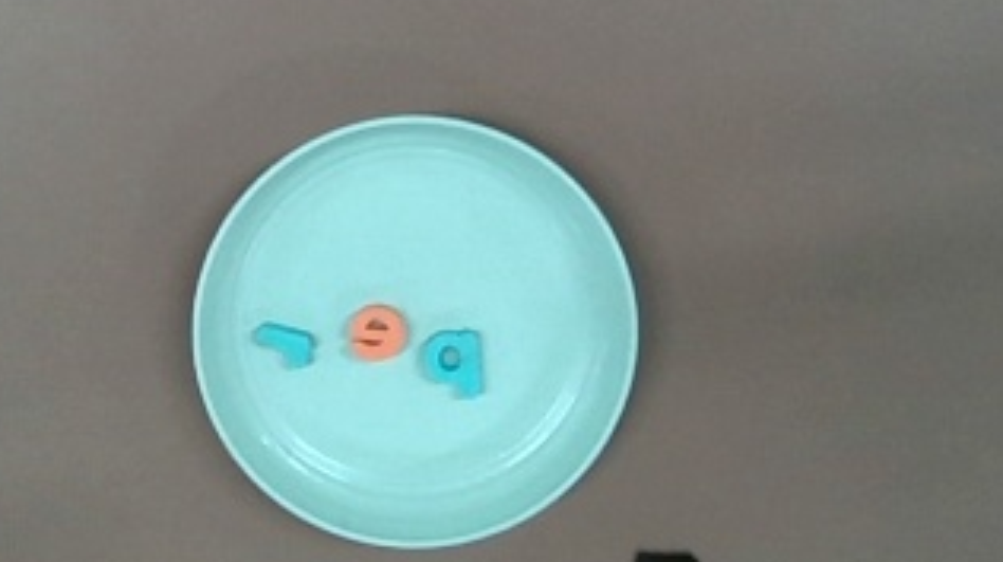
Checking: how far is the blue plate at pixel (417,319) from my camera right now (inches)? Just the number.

22.3

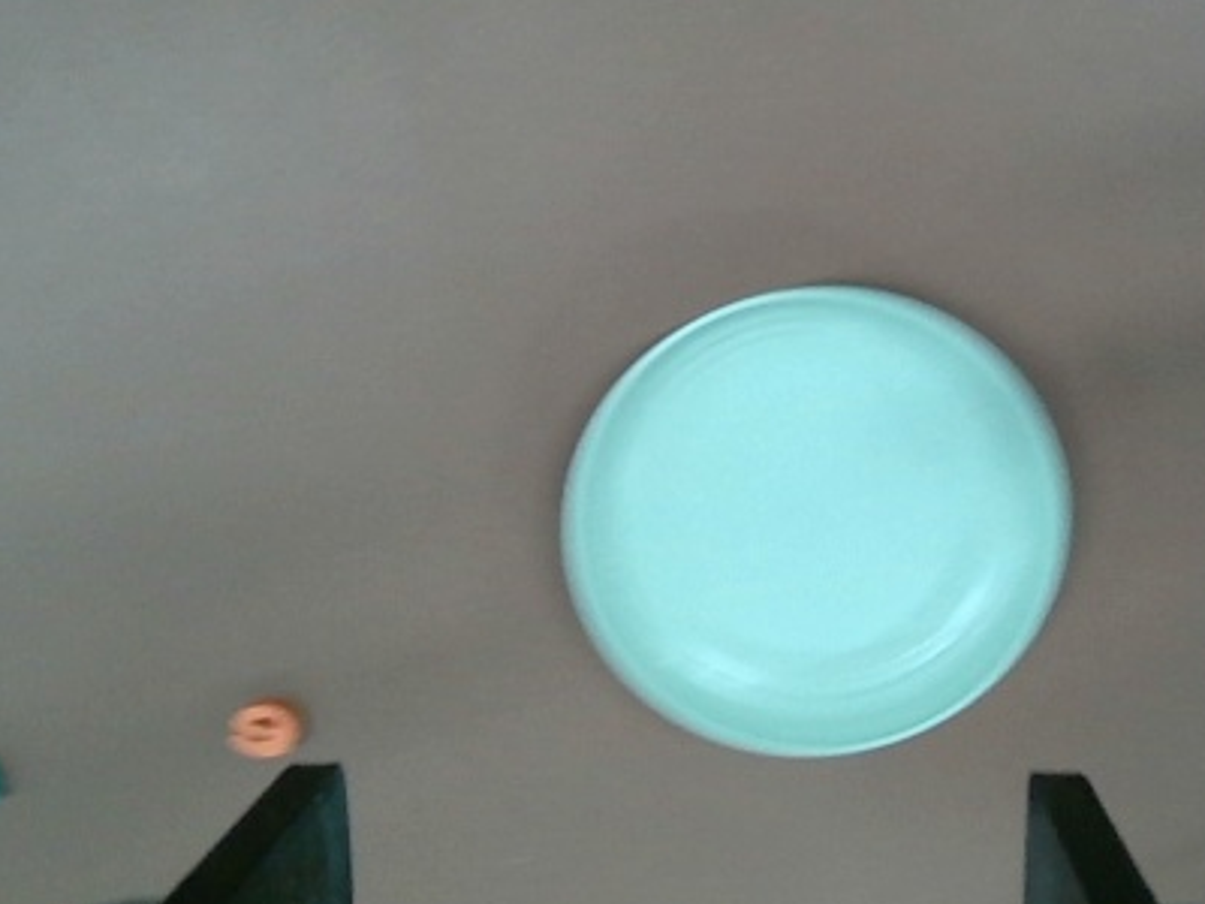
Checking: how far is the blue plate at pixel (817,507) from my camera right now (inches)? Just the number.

19.1

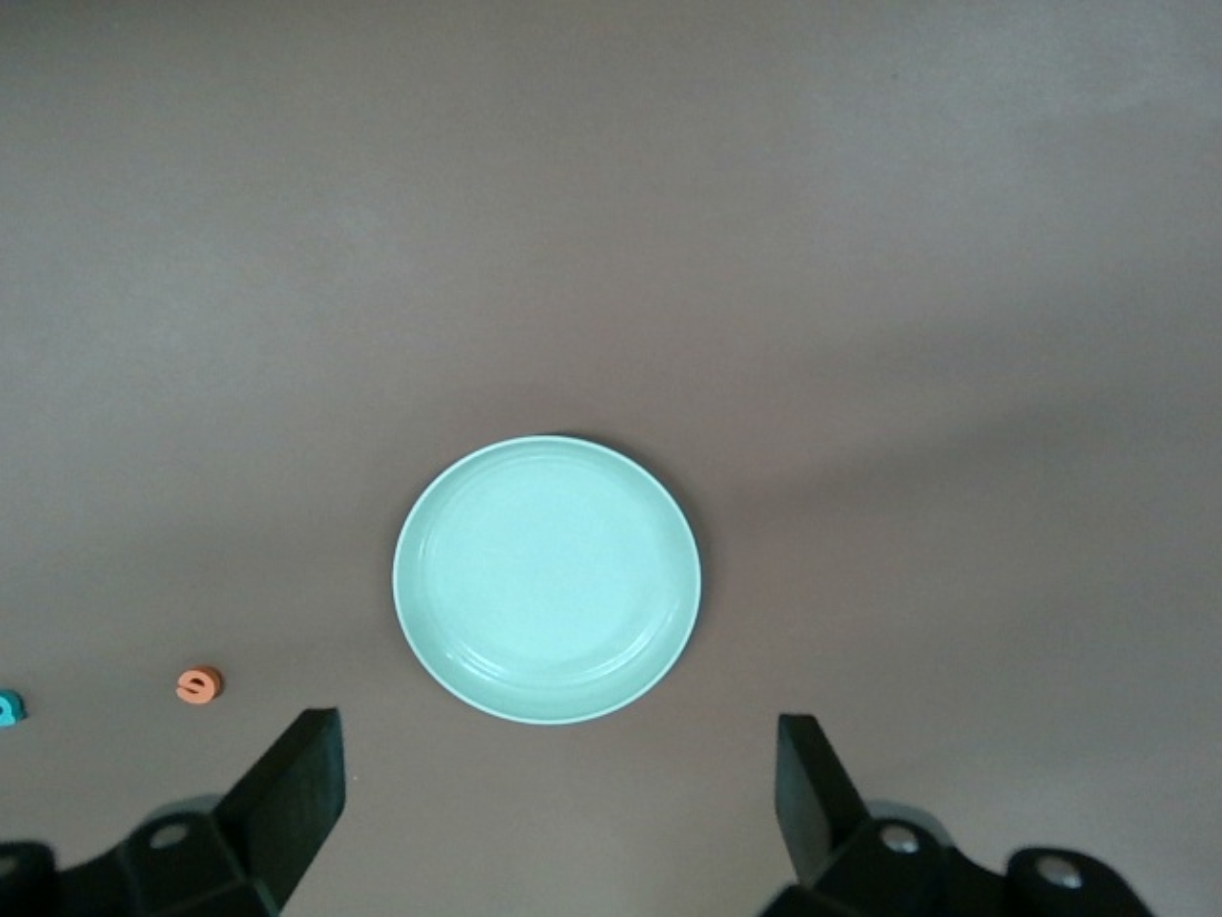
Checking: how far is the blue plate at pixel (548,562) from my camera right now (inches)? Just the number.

19.5

